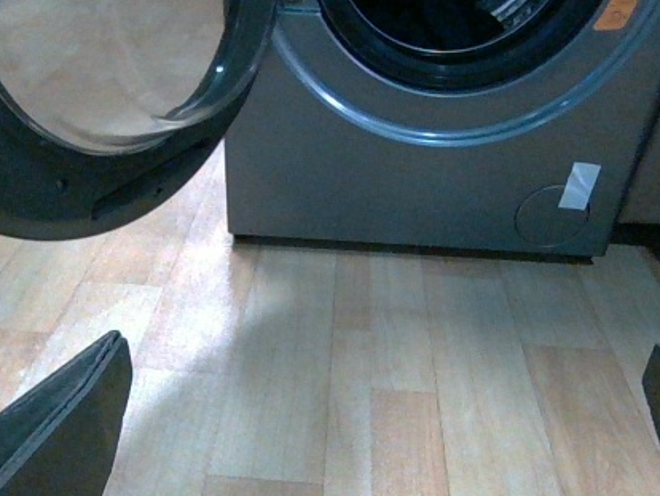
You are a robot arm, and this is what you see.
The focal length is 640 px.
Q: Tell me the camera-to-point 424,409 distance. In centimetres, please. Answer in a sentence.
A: Point 424,409 appears at a camera distance of 79.8 centimetres.
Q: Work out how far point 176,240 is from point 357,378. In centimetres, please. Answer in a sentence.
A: The direct distance between point 176,240 and point 357,378 works out to 41.8 centimetres.
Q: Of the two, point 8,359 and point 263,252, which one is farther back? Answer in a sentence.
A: From the camera's viewpoint, the farther of point 8,359 and point 263,252 is point 263,252.
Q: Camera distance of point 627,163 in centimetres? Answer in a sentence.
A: Relative to the camera, point 627,163 sits at a depth of 95.4 centimetres.
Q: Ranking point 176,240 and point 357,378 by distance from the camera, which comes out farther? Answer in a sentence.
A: Out of point 176,240 and point 357,378, the one further from the camera is point 176,240.
